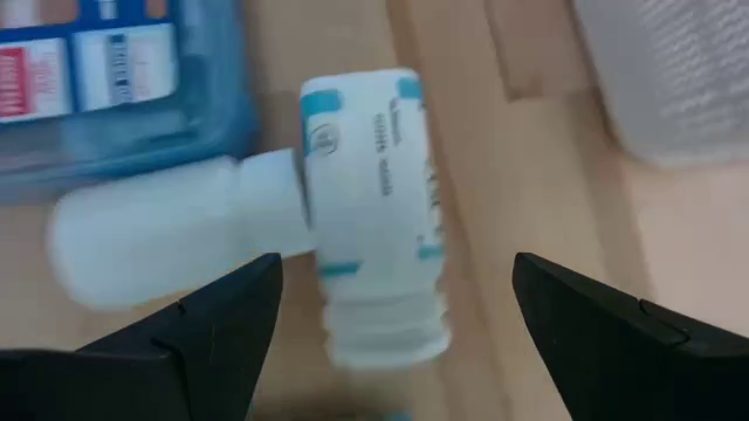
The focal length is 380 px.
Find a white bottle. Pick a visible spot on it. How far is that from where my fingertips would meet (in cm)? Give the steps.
Where the fingertips would meet: at (409, 275), depth: about 10.9 cm
White bottle: at (376, 216), depth: about 10.1 cm
Forward = object depth - fingertip depth = 10.1 - 10.9 = -0.8 cm
Right of the fingertips: about -1.0 cm
Down from the fingertips: about -1.7 cm
Total distance = sqrt(forward^2 + right^2 + down^2) = sqrt((-0.8)^2 + (-1.0)^2 + (-1.7)^2) = 2.1 cm
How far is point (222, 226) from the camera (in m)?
0.112
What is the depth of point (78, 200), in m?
0.111
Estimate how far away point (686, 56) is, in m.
0.119
